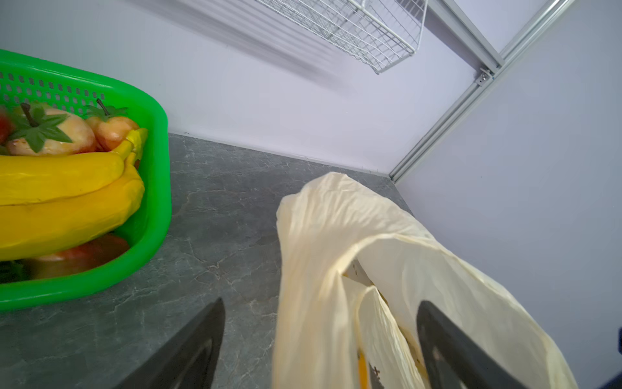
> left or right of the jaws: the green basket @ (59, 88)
left
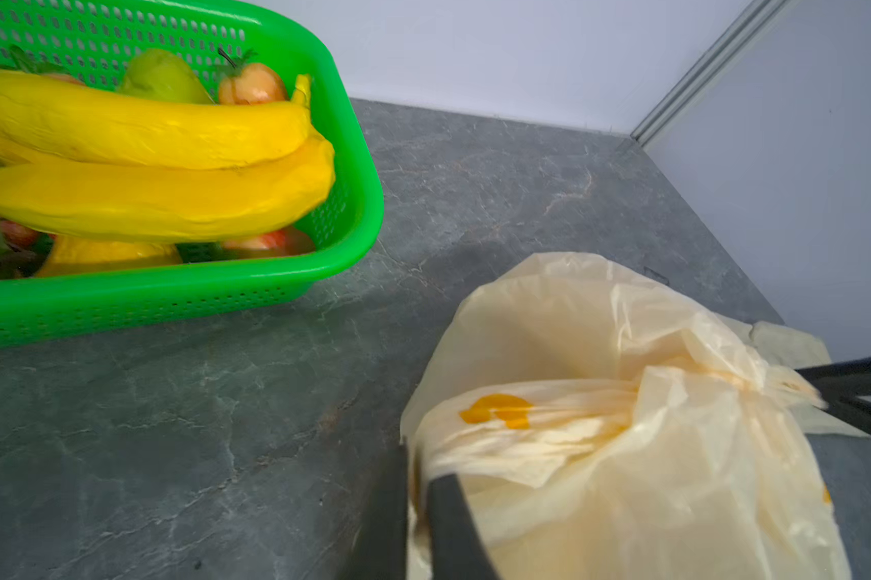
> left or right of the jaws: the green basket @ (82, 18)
left
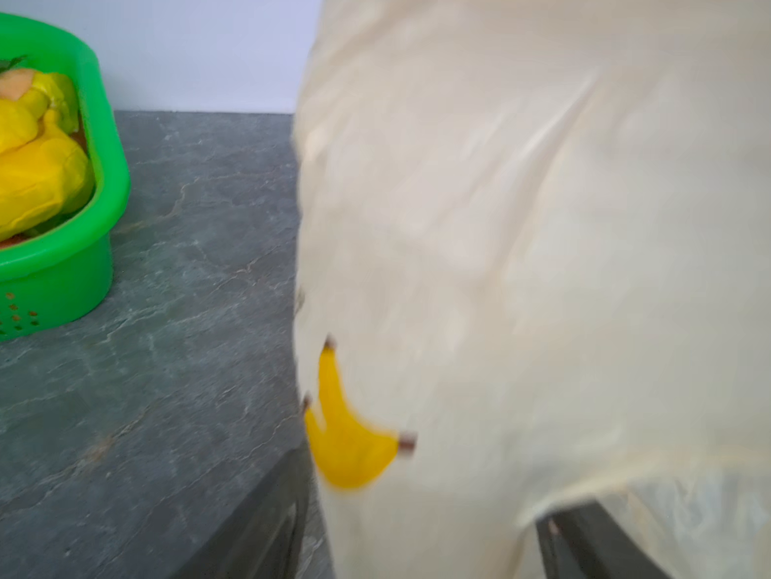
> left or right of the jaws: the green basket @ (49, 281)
left
